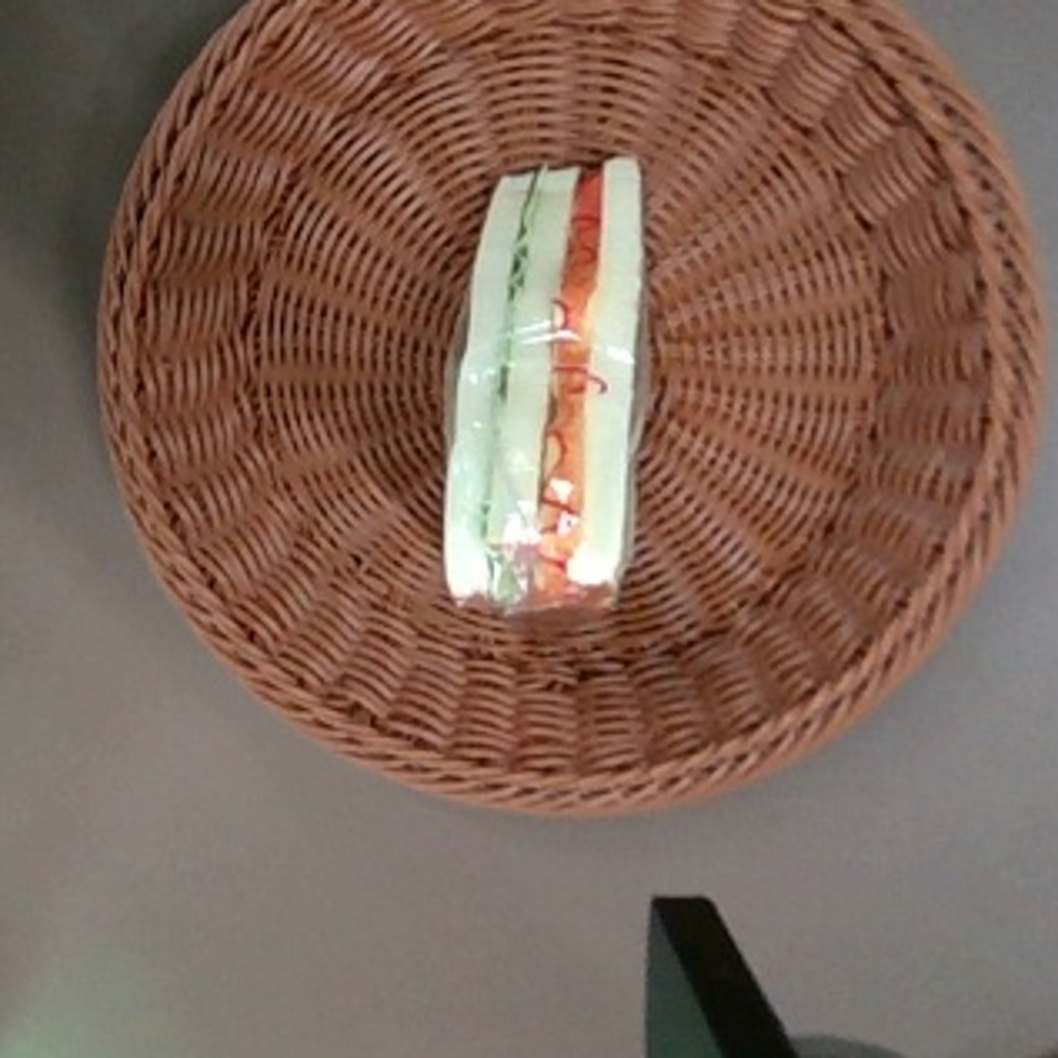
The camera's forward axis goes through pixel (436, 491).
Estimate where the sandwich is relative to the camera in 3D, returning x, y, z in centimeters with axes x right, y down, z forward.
[3.1, -2.8, 36.4]
